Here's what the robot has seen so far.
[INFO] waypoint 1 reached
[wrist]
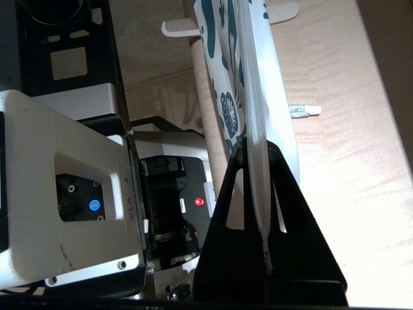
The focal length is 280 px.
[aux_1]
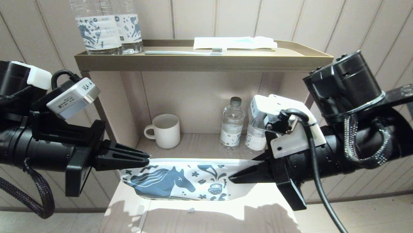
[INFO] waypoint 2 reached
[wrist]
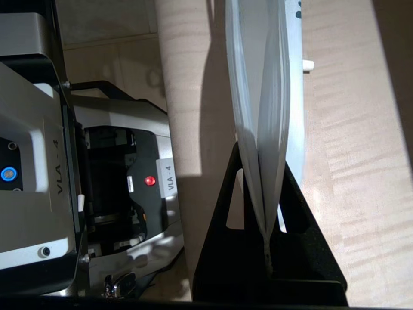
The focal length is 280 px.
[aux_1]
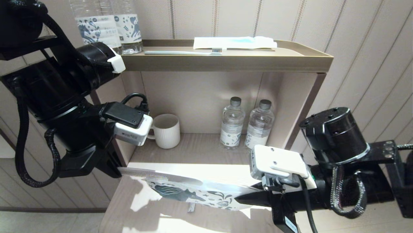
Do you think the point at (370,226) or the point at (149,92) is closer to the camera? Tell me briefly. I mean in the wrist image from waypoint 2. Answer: The point at (370,226) is the nearer one.
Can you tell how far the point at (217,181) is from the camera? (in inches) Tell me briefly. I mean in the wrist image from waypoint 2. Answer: 9.2 in from the camera.
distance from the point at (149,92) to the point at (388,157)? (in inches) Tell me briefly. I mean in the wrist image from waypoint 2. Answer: About 36.7 in apart.
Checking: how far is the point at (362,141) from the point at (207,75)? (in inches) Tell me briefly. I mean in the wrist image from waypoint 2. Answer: It comes to 6.0 in.
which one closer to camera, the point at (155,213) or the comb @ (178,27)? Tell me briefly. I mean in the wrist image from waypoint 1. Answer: The comb @ (178,27) is nearer.
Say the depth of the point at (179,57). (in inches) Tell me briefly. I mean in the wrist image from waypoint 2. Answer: That's 9.9 in.
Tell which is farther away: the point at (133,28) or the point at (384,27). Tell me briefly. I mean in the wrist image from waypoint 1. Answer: I'd go with the point at (133,28).
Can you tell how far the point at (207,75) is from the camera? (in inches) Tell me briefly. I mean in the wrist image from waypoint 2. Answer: That's 9.7 in.
